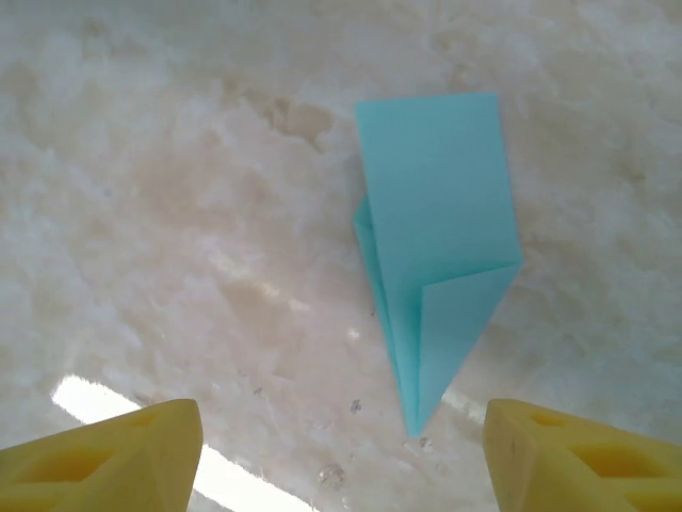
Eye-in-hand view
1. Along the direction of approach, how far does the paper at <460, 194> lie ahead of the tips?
about 18.2 cm
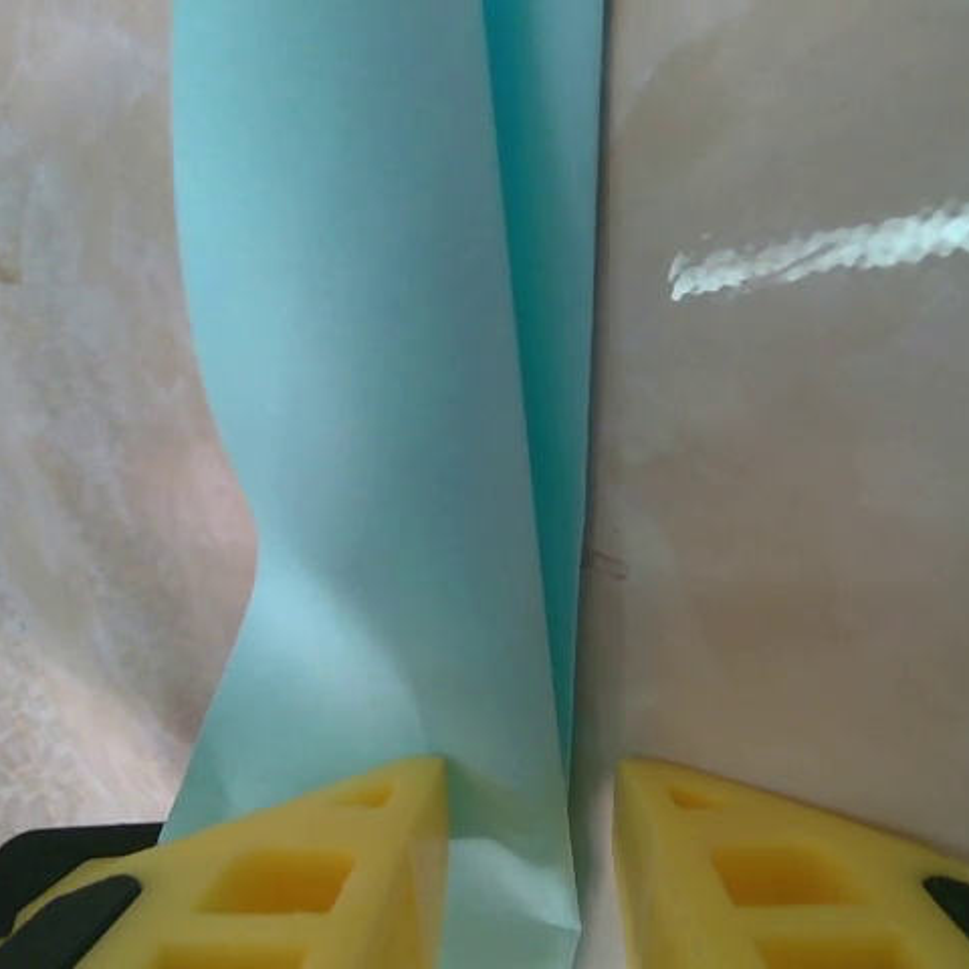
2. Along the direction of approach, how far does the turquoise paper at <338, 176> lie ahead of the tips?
about 1.8 cm
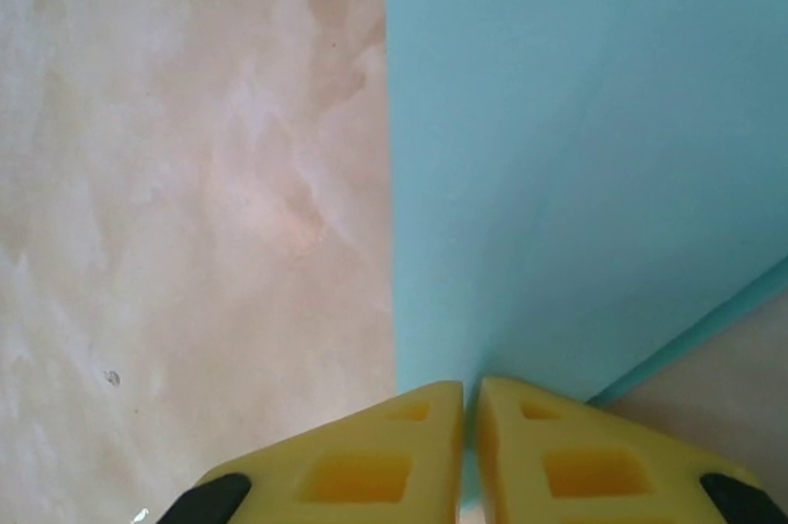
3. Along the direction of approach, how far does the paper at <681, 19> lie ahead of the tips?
about 0.7 cm
